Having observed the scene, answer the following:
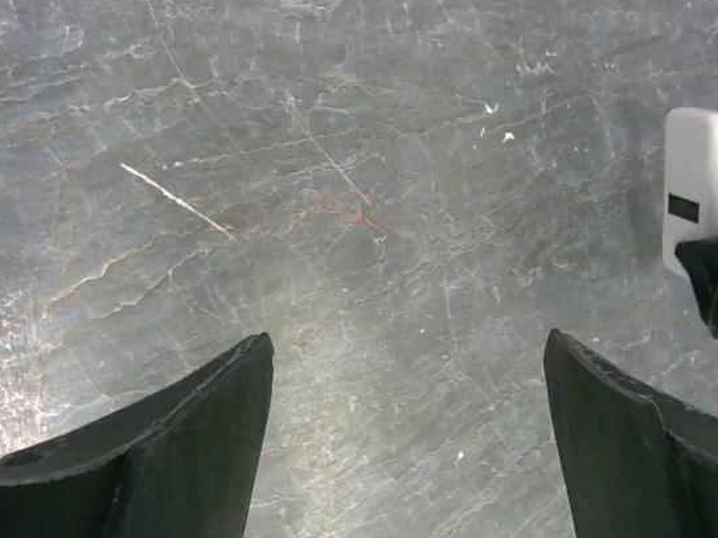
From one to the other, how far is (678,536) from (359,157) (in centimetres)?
31.3

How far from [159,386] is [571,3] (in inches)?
15.76

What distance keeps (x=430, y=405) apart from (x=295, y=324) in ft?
0.37

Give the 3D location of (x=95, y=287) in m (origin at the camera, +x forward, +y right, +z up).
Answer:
(0.315, -0.138, -0.010)

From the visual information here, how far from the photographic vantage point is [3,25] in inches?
11.71

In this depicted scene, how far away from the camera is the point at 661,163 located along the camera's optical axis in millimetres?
470

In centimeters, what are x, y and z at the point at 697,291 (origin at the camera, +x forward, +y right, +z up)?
(39.2, 24.8, -1.6)

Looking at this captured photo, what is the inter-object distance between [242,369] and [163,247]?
216 mm

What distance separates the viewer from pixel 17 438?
30.4 cm

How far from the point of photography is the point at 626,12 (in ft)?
1.48

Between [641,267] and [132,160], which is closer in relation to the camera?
[132,160]

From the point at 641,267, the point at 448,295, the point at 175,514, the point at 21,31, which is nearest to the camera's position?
the point at 175,514

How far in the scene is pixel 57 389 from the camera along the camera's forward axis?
1.015ft

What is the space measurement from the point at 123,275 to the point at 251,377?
211 millimetres

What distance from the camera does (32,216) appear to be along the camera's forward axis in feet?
1.00

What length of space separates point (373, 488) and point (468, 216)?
197 millimetres

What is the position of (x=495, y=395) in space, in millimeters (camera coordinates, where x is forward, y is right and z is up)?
(410, 101, -94)

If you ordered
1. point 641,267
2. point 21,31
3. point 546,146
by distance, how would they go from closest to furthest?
point 21,31, point 546,146, point 641,267

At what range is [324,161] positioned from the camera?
35.9cm

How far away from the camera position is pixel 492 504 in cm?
41.2

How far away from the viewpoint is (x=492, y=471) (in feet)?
1.35

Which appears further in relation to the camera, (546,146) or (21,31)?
(546,146)
